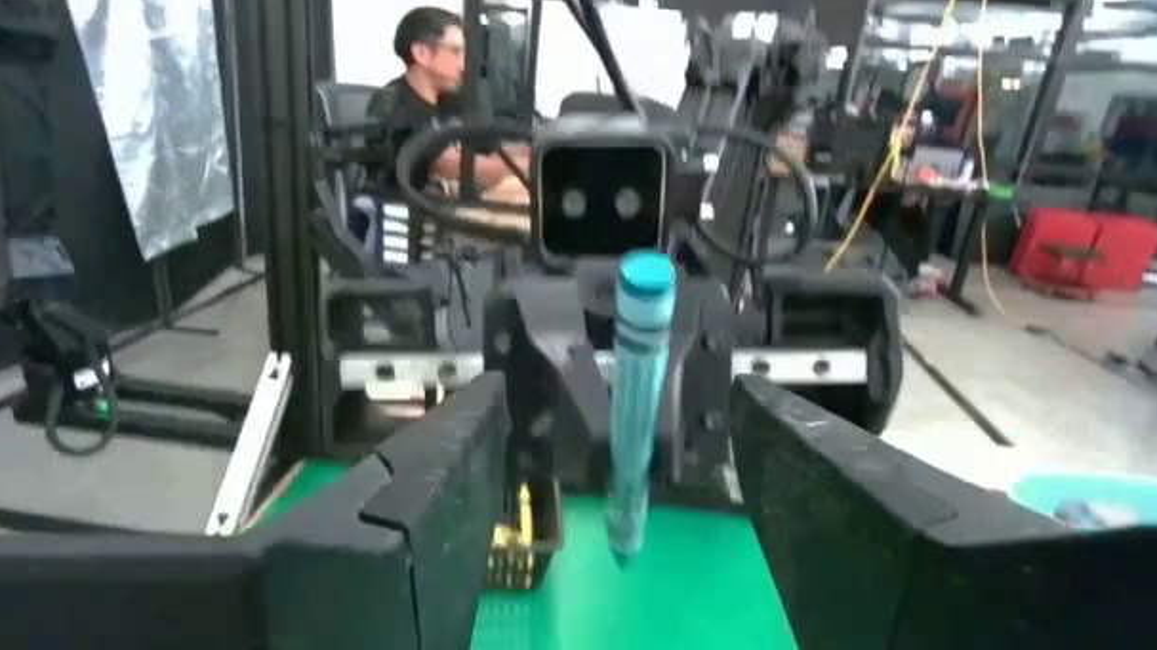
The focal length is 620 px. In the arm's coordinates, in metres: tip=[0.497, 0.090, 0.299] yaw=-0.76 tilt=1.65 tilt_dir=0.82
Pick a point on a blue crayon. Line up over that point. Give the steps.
Blue crayon: pixel (647, 269)
Where the gripper would land: (629, 418)
Error right in the image ≈ -0.001 m
Error up in the image ≈ -0.005 m, after correcting for the viewing angle (in raw pixels, the point is above the landing spot)
Image right, in the arm's axes = (cos(yaw), sin(yaw)) = (cos(-0.76), sin(-0.76)) = (0.725, -0.689)
Image up, in the arm's axes = (-sin(yaw), cos(yaw)) = (0.689, 0.725)
Move = error right * image right + error up * image up = -0.001 * (0.725, -0.689) + (-0.005) * (0.689, 0.725) = (-0.004, -0.003) m
Goal = tip + move = (0.497, 0.090) + (-0.004, -0.003) = (0.493, 0.087) m
Length of the move = sqrt((-0.004)^2 + (-0.003)^2) = 0.005 m
Lined up before moving (within 0.02 m)? 0.005 < 0.02, so yes
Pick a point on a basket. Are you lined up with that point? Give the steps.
Basket: pixel (521, 561)
Where the gripper would land: (629, 418)
Error right in the image ≈ -0.021 m
Error up in the image ≈ 0.269 m, after correcting for the viewing angle (in raw pixels, the point is below the landing spot)
Image right, in the arm's axes = (cos(yaw), sin(yaw)) = (cos(-0.76), sin(-0.76)) = (0.725, -0.689)
Image up, in the arm's axes = (-sin(yaw), cos(yaw)) = (0.689, 0.725)
Move = error right * image right + error up * image up = -0.021 * (0.725, -0.689) + 0.269 * (0.689, 0.725) = (0.170, 0.209) m
Goal = tip + move = (0.497, 0.090) + (0.170, 0.209) = (0.667, 0.299) m
Length of the move = sqrt(0.170^2 + 0.209^2) = 0.269 m
Lined up (within 0.02 m)? 0.269 >= 0.02, so no
